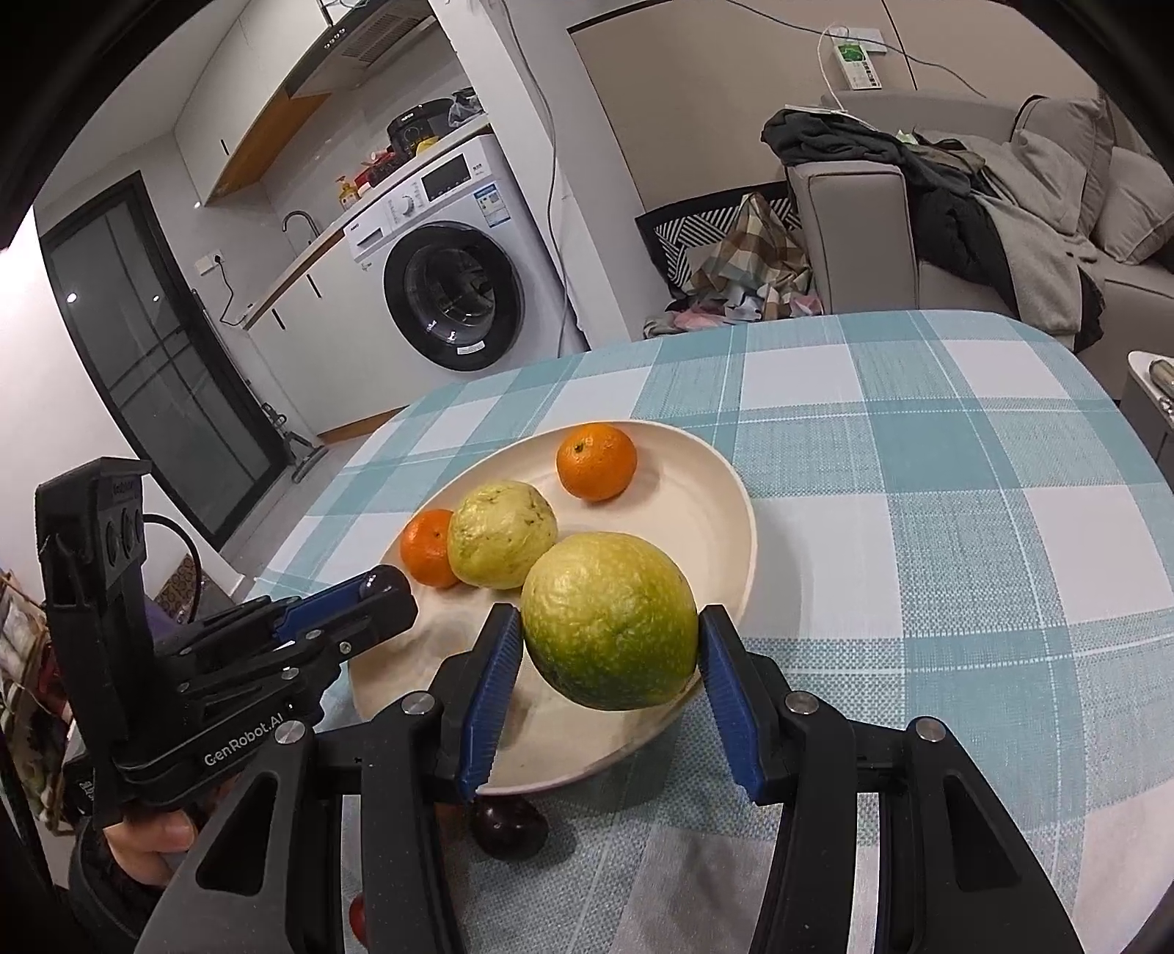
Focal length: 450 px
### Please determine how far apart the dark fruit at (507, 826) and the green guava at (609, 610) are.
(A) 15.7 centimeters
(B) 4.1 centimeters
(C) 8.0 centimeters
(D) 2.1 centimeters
C

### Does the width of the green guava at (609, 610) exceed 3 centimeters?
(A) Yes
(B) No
A

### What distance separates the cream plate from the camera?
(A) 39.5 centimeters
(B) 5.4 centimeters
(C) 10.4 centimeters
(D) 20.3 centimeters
D

